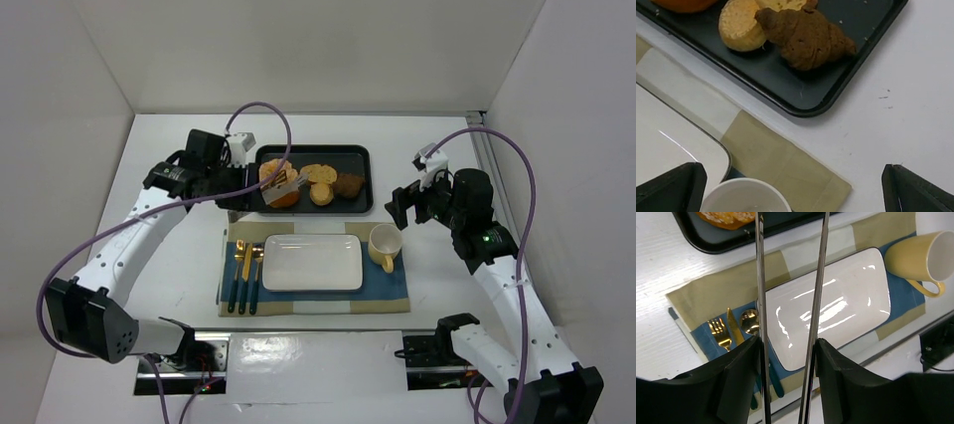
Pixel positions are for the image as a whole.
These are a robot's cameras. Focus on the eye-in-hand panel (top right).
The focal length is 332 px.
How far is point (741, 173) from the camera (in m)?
0.35
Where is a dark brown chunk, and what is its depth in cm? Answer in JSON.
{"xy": [806, 37], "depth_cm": 35.2}
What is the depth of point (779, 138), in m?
0.36
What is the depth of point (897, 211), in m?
0.14
